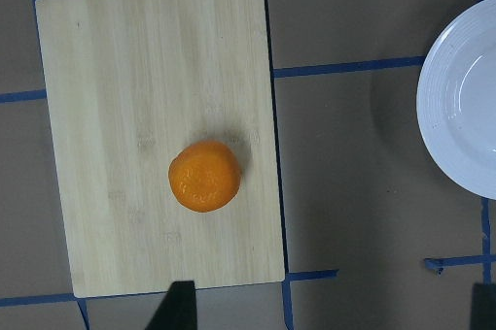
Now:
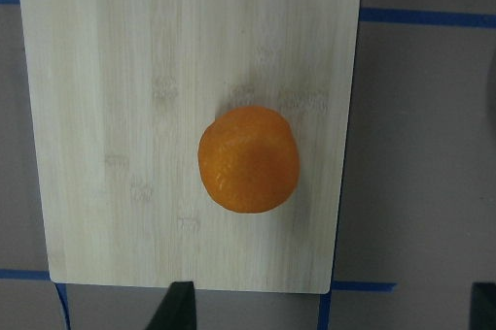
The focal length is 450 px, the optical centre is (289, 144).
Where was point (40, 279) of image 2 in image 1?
[67, 300]
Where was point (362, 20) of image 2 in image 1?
[275, 77]
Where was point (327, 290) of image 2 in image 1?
[283, 278]
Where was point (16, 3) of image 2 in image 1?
[44, 97]
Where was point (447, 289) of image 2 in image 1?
[379, 269]
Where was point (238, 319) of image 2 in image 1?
[221, 315]
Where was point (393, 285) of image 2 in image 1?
[336, 271]
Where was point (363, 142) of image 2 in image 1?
[290, 160]
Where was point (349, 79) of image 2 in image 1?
[271, 115]
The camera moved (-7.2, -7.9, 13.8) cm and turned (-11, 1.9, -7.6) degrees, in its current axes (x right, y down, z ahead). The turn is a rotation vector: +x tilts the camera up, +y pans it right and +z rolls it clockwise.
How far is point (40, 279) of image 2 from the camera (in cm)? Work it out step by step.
Same point in image 1: (67, 300)
Lens distortion: small
Without the rotation = (67, 300) rotated by (11, -1.9, 7.6) degrees = (45, 180)
Shift in y = 180 - 279 = -99 px
Pixels from centre = 180 - 144 = 36 px
Depth = (focal length * move down - pixels from centre * move ahead) / shift = (450 * (-7.9) - 36 * 13.8) / (-99) = (-3555 - 496.8) / (-99) = -4051.8 / (-99) = 40.9 cm
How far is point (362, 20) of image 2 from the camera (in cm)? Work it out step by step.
Same point in image 1: (275, 77)
Lens distortion: small
Without the rotation = (275, 77) rotated by (11, -1.9, 7.6) degrees = (274, -17)
Shift in x = 274 - 362 = -88 px
Pixels from centre = 274 - 289 = -15 px
Depth = (focal length * move right - pixels from centre * move ahead) / shift = (450 * (-7.2) - (-15) * 13.8) / (-88) = (-3240 - (-207)) / (-88) = -3033 / (-88) = 34.5 cm
